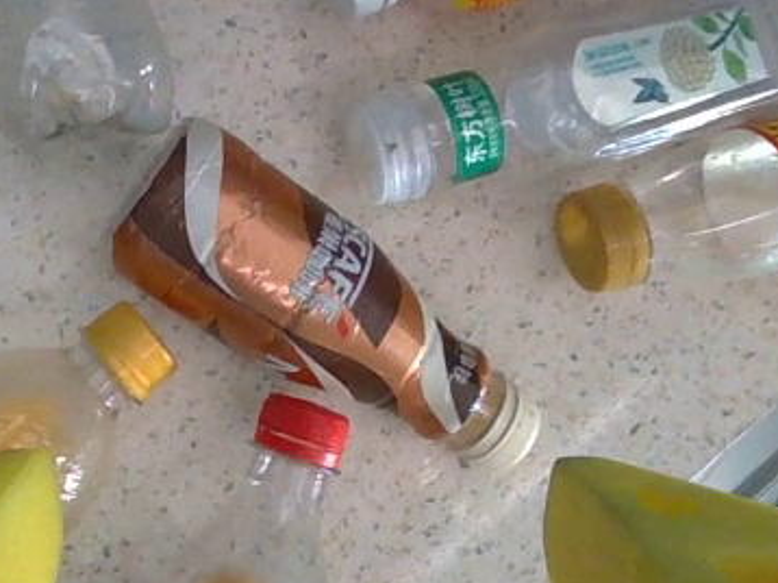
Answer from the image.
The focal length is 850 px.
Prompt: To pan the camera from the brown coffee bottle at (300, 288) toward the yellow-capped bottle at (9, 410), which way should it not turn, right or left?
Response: right

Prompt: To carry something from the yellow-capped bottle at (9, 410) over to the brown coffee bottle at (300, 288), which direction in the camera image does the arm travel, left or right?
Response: right

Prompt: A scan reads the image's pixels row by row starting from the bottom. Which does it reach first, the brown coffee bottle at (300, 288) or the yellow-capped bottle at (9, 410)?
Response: the yellow-capped bottle

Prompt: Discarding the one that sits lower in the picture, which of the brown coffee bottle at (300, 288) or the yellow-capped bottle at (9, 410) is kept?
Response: the brown coffee bottle

